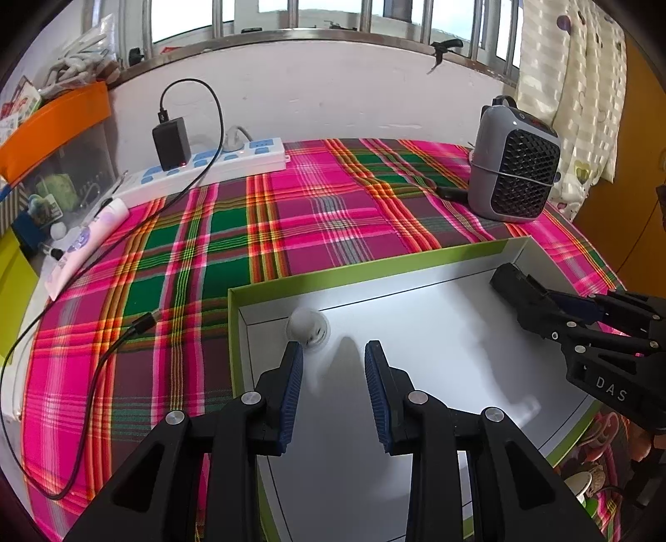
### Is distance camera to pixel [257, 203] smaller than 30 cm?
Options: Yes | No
Yes

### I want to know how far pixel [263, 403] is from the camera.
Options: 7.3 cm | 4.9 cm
7.3 cm

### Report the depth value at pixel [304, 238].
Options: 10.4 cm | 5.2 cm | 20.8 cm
20.8 cm

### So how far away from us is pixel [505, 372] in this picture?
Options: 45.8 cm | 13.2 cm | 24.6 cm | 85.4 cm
13.2 cm

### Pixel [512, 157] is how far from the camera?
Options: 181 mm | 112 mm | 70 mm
181 mm

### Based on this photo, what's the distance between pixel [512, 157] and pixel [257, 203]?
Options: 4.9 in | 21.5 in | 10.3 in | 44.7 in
10.3 in

